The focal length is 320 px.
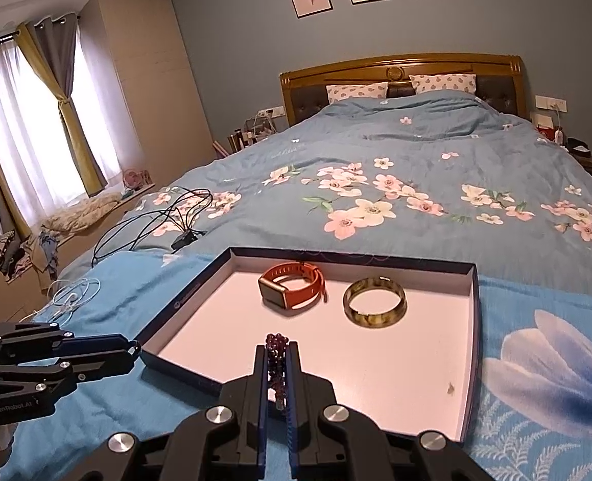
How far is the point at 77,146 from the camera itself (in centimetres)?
204.7

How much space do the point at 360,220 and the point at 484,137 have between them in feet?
3.349

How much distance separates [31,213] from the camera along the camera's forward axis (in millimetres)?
1772

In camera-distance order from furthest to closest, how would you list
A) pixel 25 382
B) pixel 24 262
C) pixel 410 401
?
pixel 24 262 > pixel 410 401 > pixel 25 382

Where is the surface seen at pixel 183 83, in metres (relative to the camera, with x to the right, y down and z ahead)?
(-1.025, -1.515, 2.574)

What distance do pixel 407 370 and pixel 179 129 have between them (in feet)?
9.464

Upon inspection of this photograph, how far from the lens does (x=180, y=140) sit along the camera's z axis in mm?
2644

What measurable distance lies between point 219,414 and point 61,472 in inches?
10.24

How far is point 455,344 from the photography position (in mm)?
230

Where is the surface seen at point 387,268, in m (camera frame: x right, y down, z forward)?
(0.095, 0.027, 0.315)

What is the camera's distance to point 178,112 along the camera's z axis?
2587 millimetres

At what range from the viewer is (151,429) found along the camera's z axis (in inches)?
8.17

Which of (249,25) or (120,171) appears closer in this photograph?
(249,25)

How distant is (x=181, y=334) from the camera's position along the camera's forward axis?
313 mm

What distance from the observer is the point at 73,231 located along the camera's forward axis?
71.96 inches

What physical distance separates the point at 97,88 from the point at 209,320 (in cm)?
284.5

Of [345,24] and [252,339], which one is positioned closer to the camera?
[252,339]

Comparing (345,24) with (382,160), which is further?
(345,24)

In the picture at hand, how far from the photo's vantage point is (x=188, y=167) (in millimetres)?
2763

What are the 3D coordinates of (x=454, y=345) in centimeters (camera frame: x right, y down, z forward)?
(13.6, 8.4, 23.0)

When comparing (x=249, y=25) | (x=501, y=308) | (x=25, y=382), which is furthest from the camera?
(x=249, y=25)

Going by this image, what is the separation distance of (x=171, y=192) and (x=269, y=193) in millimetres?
622

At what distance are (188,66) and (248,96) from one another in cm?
74.1
